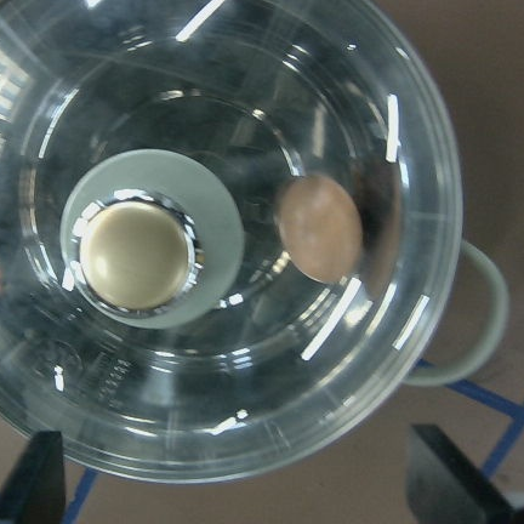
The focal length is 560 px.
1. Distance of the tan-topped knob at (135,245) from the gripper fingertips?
67 mm
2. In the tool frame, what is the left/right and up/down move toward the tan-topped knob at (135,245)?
Left: 30 mm, up: 52 mm
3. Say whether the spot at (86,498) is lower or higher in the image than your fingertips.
Lower
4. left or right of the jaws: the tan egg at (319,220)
Right
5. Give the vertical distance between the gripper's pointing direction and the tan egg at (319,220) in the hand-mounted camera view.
Up: 53 mm
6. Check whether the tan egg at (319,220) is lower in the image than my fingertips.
No
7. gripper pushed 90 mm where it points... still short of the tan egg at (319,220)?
Yes
